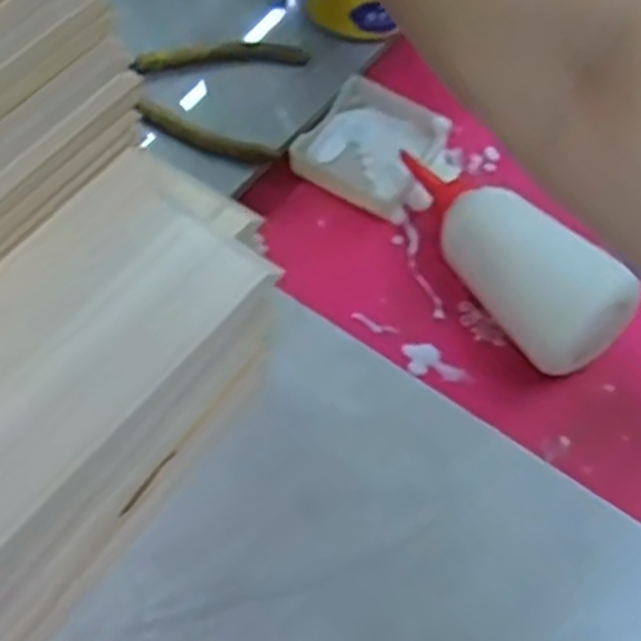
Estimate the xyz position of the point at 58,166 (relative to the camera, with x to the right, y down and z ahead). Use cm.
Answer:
(-9.0, -5.3, 29.5)

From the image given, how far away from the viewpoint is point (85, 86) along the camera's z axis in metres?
0.282

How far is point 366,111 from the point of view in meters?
0.527

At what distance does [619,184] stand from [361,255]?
0.249m

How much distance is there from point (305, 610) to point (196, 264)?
0.541 feet

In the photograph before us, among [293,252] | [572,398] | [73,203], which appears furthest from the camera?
[293,252]

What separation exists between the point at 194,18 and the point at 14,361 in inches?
13.38

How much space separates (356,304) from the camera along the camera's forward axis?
467 mm

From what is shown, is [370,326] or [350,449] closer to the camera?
[350,449]

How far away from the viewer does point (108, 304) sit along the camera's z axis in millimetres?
288

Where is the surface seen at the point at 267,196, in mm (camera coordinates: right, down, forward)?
(-31, -73, 504)

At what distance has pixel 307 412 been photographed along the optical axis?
0.396 metres

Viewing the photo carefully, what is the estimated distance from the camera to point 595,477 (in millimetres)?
416

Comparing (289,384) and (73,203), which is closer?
(73,203)

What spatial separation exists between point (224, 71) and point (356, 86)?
80 mm

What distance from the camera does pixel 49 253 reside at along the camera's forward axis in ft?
0.964

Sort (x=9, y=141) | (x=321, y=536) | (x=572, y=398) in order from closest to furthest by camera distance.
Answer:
(x=9, y=141), (x=321, y=536), (x=572, y=398)

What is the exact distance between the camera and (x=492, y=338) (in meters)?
0.457

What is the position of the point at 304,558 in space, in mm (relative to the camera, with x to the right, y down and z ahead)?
(-7, 104, 372)

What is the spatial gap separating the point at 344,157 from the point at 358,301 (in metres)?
0.100

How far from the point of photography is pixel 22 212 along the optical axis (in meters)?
0.292

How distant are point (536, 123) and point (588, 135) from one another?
20 millimetres

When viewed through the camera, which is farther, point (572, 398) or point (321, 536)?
point (572, 398)
